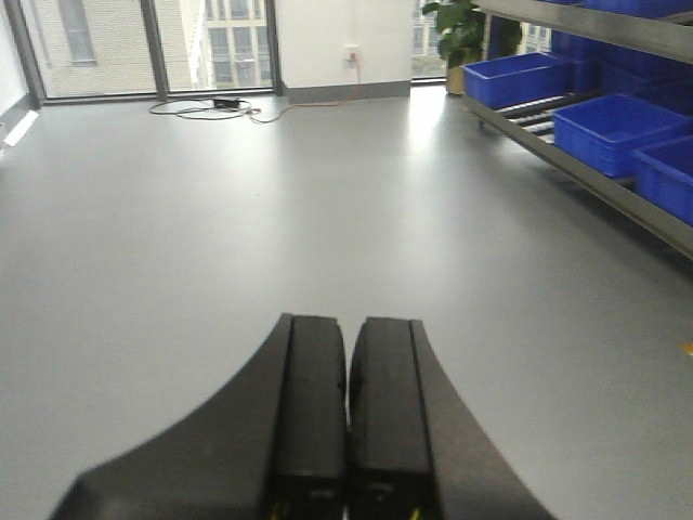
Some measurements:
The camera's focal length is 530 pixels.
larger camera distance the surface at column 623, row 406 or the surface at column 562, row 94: The surface at column 562, row 94
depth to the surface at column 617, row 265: 1.8 m
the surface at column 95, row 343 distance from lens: 1.6 m
